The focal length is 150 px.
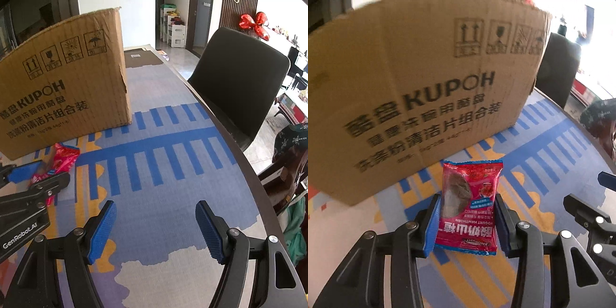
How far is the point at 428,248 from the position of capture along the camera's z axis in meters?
0.06

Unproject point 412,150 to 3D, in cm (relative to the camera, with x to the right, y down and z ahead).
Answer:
(-4.0, -0.4, 11.3)

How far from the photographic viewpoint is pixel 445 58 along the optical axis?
0.07m

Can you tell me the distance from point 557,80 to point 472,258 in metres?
0.62

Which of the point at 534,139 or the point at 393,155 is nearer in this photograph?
the point at 393,155

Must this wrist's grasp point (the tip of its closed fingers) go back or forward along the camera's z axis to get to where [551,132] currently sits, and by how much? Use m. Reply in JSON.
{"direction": "forward", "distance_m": 0.054}

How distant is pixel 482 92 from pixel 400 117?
61 millimetres

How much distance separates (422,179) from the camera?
14.4 cm

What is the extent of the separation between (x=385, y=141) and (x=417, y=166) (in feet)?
0.17

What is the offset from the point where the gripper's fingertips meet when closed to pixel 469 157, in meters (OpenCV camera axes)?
(0.003, -0.037, 0.029)

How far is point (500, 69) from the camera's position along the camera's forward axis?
0.294 ft

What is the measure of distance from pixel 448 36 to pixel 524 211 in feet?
0.49

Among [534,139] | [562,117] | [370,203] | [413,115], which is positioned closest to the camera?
[413,115]

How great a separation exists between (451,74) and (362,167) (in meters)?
0.09

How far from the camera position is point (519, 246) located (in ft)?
0.20

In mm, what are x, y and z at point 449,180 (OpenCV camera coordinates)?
(-11, 22, 120)

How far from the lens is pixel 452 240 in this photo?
9.5 cm

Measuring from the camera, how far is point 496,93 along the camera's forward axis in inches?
4.36

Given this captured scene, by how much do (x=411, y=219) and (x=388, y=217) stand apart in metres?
0.03

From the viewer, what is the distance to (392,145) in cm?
9.7

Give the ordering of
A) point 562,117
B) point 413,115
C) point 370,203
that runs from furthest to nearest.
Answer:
point 562,117, point 370,203, point 413,115

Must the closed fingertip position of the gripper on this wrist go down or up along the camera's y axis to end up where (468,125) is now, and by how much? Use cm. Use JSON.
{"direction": "up", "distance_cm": 6.7}

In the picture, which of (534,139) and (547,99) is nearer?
(534,139)

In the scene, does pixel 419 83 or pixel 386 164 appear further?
pixel 386 164

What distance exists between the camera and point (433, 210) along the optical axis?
90mm

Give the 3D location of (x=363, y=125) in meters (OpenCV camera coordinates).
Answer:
(-0.057, -0.017, 0.070)

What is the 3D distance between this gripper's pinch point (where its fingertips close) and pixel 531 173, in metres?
0.08
